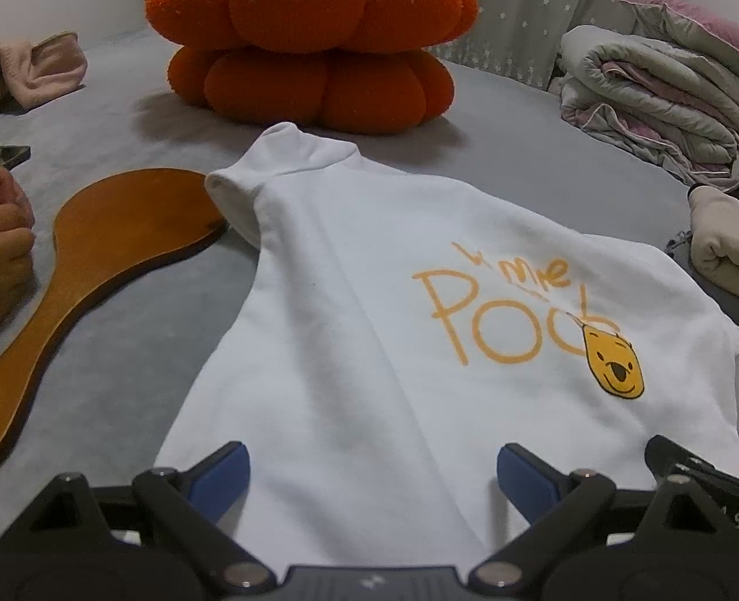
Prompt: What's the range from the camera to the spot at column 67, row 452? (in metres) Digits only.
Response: 0.125

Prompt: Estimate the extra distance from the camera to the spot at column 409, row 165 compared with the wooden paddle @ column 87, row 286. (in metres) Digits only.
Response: 0.203

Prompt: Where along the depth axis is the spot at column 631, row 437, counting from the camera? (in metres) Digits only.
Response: 0.173

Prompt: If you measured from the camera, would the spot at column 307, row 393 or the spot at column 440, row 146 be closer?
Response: spot at column 307, row 393

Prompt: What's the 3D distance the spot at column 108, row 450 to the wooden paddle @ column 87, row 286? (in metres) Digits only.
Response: 0.097

